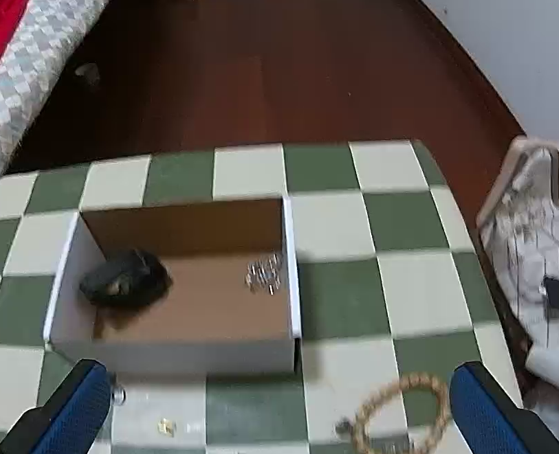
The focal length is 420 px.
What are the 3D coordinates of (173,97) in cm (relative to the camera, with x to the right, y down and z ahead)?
(-34.5, -42.4, 131.3)

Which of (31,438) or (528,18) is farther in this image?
(528,18)

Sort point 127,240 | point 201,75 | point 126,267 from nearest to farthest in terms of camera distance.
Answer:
point 126,267, point 127,240, point 201,75

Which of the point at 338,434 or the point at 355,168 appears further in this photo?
the point at 355,168

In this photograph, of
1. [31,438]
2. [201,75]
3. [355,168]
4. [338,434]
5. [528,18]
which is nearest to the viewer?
[31,438]

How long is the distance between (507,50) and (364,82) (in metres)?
0.495

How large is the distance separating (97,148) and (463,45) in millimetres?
1328

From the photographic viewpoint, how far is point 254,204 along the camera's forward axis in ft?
1.115

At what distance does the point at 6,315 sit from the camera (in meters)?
0.348

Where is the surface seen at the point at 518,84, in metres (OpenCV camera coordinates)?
(0.717, -0.436, 1.083)

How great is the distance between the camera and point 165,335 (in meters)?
0.339

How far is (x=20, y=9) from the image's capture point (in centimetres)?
76.4

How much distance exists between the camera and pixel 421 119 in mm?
1236

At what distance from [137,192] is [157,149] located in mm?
763

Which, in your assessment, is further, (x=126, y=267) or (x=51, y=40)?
(x=51, y=40)

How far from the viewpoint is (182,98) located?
130.7cm

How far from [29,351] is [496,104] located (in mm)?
1381

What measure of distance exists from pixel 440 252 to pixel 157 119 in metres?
1.069

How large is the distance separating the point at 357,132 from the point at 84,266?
38.94 inches

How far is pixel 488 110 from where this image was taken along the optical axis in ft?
4.148

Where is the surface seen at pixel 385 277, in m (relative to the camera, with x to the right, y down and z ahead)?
(0.095, 0.045, 0.371)

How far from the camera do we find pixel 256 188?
43.9cm

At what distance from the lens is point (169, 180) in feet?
1.482
